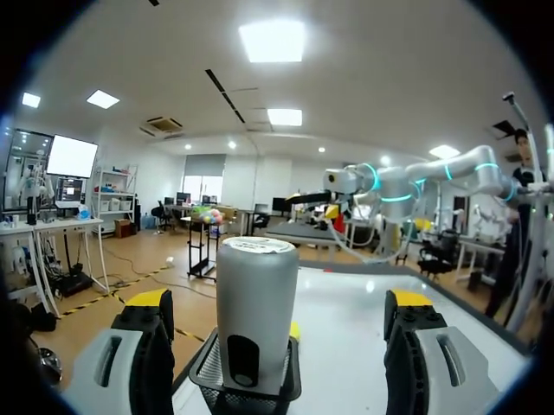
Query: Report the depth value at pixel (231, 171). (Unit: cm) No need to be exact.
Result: It's about 493 centimeters away.
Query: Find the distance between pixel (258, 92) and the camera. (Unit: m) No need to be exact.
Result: 2.29 meters or so.
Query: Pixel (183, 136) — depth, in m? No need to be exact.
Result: The depth is 3.83 meters.
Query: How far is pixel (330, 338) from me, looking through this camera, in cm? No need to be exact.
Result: Estimated at 26 centimeters.
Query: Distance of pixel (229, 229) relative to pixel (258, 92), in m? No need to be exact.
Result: Somewhere around 3.66 meters.
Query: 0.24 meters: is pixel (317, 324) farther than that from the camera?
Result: yes
